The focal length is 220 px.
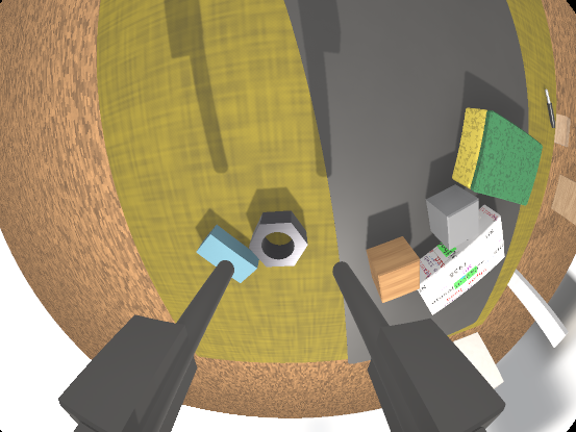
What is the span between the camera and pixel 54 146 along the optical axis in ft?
2.72

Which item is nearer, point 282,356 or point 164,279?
point 164,279

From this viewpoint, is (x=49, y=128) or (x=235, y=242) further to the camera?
(x=49, y=128)

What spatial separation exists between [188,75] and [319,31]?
0.319ft

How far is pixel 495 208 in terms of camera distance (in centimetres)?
16.6

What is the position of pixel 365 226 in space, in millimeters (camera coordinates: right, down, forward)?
(64, 9, 177)

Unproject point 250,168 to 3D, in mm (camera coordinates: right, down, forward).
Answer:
(-27, -35, 158)

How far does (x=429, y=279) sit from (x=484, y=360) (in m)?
2.72

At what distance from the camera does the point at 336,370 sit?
176.6 centimetres

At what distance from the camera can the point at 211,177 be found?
0.528 feet

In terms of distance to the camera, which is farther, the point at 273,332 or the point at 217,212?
the point at 273,332

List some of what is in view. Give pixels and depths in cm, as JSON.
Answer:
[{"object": "sponge", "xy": [497, 157], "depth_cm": 11.3}, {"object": "box", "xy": [461, 262], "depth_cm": 16.2}, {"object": "nut", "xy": [278, 251], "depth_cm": 17.8}, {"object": "block", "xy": [229, 251], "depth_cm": 17.1}]

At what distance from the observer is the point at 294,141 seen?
5.85 inches

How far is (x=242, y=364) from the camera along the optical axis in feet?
5.68

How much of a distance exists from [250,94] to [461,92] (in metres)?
0.17

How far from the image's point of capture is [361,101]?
134mm

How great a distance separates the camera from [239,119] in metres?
0.14

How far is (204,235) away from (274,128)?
0.11 m
